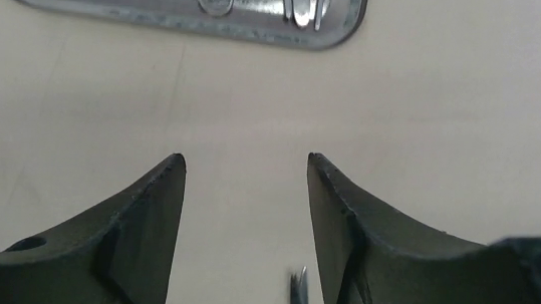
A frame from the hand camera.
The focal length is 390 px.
Input: How far is the scissors seen at <216, 8> laterally from where the fingertips are, in inches?
Output: left by 1.0 inches
Input: What's the approach distance from the fingertips to the scissors seen at <216, 8>, in inches?
Output: about 5.5 inches
